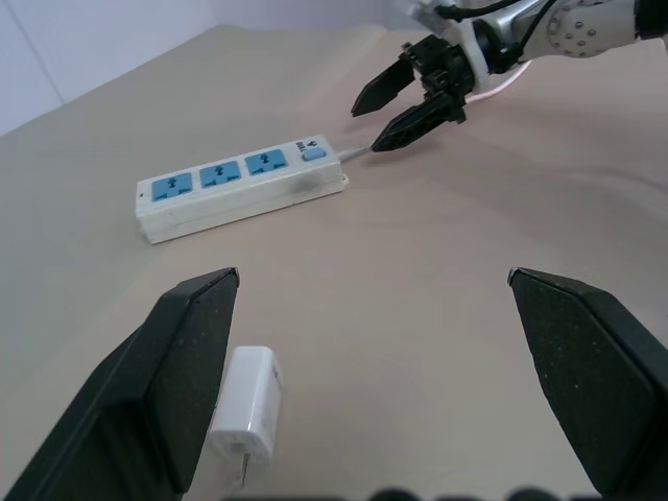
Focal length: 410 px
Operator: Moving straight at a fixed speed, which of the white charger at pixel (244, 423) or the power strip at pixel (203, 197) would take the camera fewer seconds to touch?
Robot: The white charger.
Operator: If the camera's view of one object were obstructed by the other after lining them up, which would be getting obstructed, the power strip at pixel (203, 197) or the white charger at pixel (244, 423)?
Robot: The power strip.
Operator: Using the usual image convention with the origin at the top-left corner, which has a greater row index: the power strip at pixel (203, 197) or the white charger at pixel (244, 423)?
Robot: The white charger.
